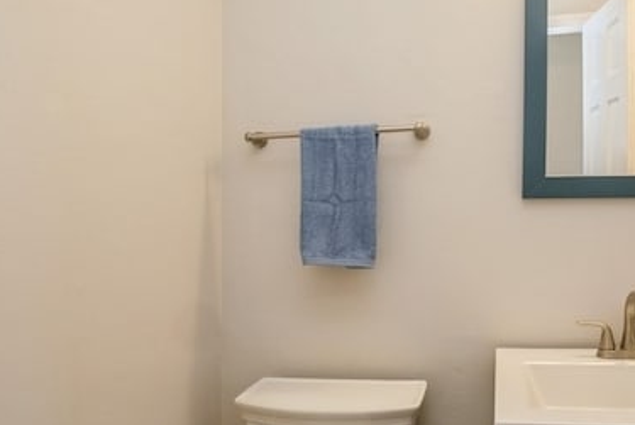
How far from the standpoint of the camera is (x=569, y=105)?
1.27m

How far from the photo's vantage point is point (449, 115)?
4.50ft

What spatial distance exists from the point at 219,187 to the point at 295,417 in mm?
685

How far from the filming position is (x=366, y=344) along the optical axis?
1.45 meters

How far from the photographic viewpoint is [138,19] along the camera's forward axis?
1237 mm

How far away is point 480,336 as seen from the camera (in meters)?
1.35

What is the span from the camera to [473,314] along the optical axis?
135 centimetres

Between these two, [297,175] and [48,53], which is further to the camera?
[297,175]

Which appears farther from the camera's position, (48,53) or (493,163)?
(493,163)

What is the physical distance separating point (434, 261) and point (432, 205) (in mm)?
153

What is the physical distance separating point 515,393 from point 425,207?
57cm

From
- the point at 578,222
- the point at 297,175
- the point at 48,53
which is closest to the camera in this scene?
the point at 48,53

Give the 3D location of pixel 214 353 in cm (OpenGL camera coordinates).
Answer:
(-29, -40, -155)

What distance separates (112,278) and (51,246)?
166 mm

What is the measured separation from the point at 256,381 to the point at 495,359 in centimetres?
69

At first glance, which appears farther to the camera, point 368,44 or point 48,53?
point 368,44

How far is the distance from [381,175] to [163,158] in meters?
0.56

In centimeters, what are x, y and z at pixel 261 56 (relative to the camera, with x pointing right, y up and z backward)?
(-15, 45, -154)

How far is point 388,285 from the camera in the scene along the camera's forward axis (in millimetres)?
1427

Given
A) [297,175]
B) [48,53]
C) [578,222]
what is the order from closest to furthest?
[48,53], [578,222], [297,175]

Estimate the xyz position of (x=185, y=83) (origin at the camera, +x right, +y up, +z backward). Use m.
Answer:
(-0.33, 0.33, -1.41)

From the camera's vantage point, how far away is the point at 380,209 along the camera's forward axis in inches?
56.4

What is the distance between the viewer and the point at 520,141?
1.32 metres
